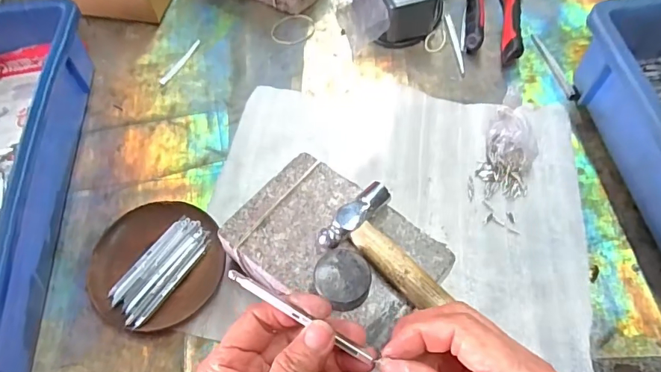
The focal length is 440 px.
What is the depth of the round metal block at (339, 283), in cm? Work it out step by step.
Edge pixels: (342, 246), (342, 311)
Physical size ≈ 4.5 cm
Size in pixels = 311 − 246 = 65 px
Depth = focal length × physical size / size in pixels = 440 × 4.5 / 65 = 30.5 cm
